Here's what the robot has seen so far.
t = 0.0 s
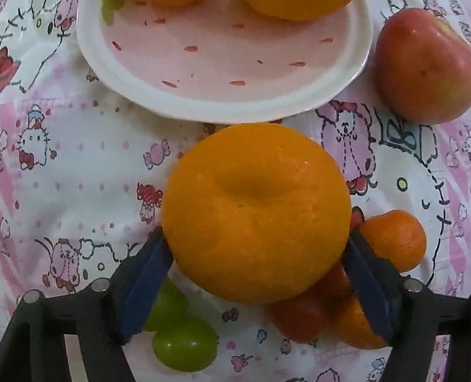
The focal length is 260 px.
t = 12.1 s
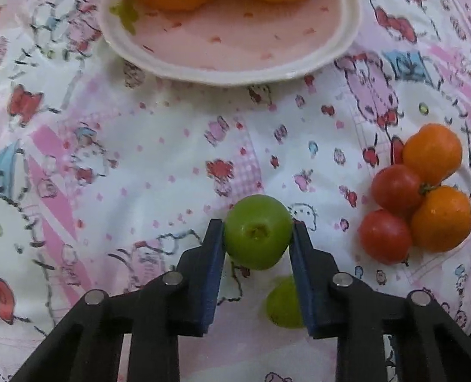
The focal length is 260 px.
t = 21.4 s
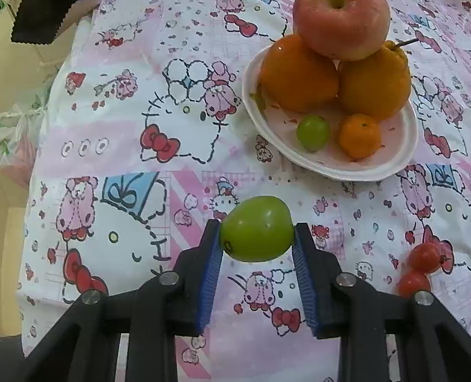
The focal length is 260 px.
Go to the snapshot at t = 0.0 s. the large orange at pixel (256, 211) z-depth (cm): 9.1
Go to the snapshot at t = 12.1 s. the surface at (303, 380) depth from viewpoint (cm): 12.8
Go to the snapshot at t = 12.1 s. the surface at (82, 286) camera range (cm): 13.6
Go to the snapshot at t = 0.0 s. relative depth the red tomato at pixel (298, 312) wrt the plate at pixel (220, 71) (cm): -2.5
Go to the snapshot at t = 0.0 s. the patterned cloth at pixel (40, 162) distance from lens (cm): 13.1
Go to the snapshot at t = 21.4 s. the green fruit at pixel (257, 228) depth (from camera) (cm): 10.9
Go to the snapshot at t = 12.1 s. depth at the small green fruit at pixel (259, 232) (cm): 10.8
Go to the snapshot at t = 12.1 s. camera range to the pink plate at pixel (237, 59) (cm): 16.0
